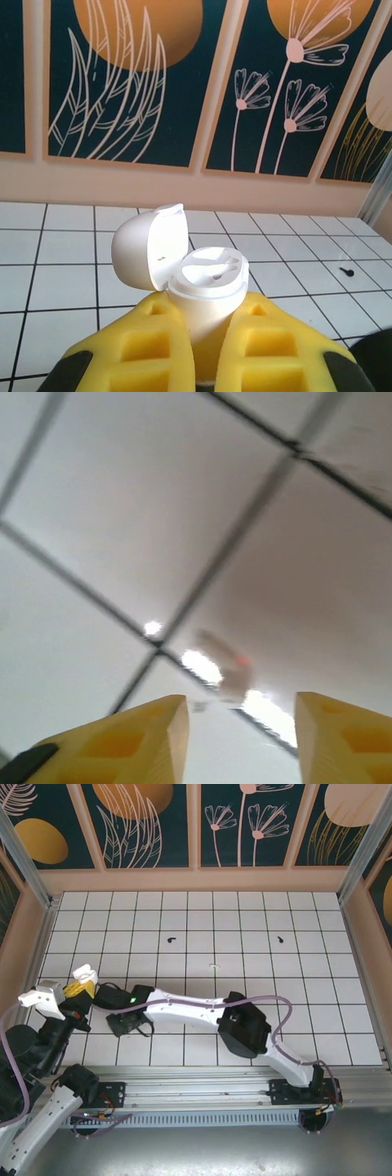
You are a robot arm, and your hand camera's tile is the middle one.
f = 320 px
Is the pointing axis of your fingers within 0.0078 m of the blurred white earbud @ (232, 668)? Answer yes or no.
No
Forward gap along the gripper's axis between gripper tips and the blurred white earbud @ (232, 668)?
0.041 m
